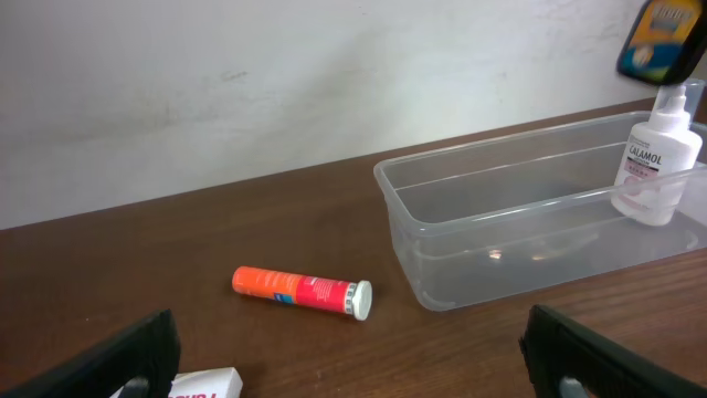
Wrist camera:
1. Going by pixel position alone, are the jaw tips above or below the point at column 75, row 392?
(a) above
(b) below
a
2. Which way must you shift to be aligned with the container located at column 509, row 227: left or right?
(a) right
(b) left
a
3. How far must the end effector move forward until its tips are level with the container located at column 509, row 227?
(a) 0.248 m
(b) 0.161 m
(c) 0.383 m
b
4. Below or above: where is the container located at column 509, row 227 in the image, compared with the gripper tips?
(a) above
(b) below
a
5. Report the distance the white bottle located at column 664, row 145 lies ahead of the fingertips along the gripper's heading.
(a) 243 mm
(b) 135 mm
a
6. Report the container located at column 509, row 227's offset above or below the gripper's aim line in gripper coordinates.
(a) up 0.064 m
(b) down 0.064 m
b
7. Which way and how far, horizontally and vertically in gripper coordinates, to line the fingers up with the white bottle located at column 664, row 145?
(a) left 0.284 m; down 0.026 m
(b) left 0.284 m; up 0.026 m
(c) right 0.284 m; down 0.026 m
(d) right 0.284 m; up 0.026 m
c
